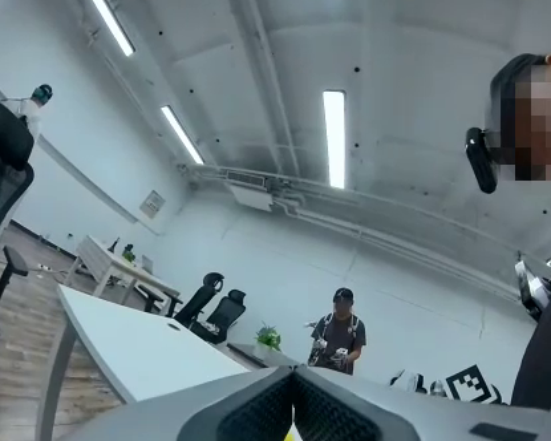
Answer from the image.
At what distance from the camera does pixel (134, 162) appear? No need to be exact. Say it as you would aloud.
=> Four hundred nine centimetres
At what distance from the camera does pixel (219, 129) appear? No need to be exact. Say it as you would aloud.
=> Three hundred ninety-four centimetres
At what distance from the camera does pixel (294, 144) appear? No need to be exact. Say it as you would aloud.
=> Three hundred fifty-three centimetres
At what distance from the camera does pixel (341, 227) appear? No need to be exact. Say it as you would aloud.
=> Three hundred nineteen centimetres
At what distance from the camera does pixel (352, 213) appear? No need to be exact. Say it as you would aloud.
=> Three hundred sixty-nine centimetres
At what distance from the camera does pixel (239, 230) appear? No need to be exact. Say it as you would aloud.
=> Four hundred thirty-seven centimetres
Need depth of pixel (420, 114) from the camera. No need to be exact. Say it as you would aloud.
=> Two hundred sixteen centimetres
